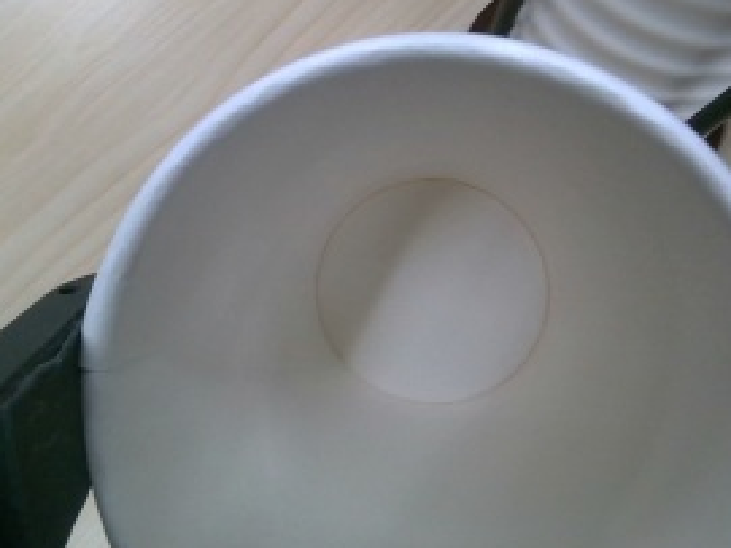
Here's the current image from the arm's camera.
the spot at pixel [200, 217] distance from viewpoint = 7.3 cm
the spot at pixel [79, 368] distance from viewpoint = 7.0 cm
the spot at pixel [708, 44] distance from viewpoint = 14.7 cm
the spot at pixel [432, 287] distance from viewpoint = 13.5 cm
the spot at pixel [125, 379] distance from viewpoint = 7.5 cm
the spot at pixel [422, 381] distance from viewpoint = 13.9 cm
